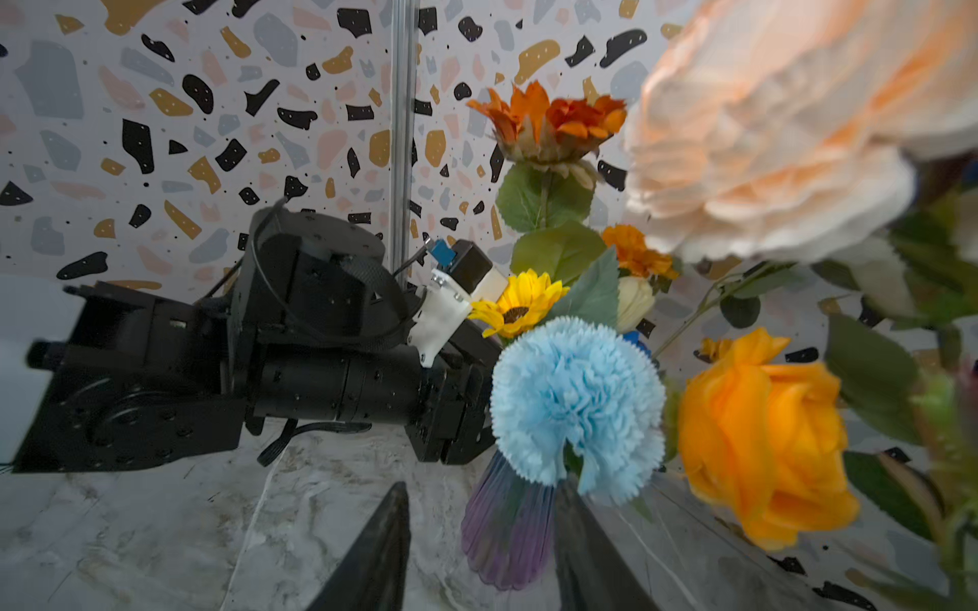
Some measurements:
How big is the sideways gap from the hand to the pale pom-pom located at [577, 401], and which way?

Right by 3.8 cm.

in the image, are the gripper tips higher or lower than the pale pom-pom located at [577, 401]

Lower.

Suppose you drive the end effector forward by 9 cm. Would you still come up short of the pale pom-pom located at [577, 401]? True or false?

False.

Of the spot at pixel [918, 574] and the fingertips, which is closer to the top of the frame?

The fingertips.

